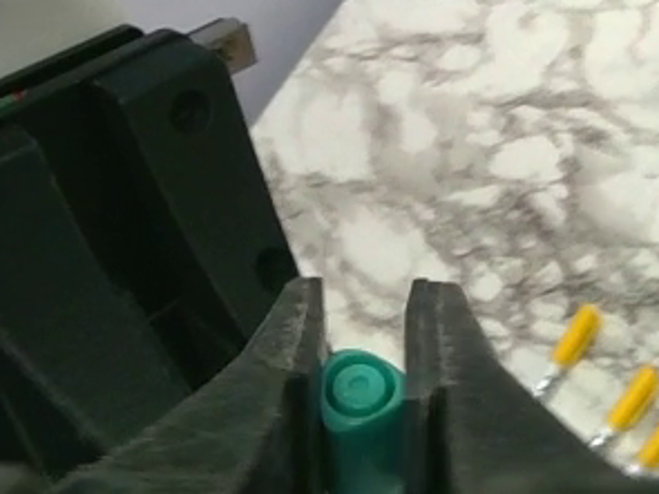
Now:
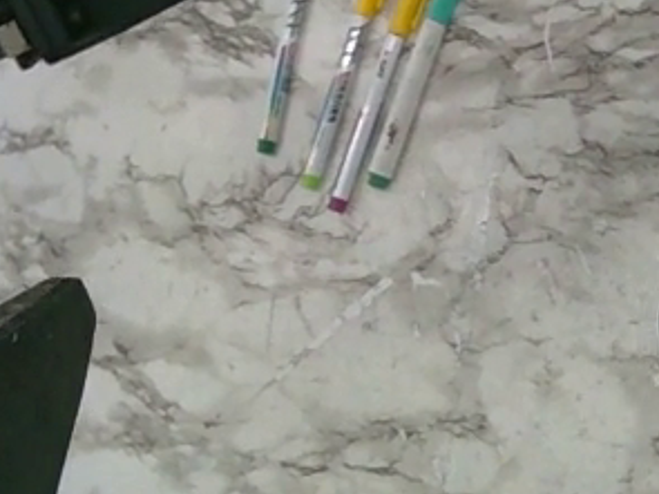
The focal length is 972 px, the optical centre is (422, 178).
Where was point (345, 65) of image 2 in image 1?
hidden
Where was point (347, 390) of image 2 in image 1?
out of view
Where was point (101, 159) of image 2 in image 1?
hidden
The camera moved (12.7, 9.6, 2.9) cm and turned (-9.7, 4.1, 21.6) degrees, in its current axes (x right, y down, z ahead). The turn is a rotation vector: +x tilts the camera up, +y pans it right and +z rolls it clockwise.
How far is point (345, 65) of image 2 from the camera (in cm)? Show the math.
Same point in image 1: hidden, so can't triangulate
Depth ≈ 54.1 cm
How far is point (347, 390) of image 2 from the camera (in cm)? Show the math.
Same point in image 1: out of view, so can't triangulate
Depth ≈ 50.3 cm
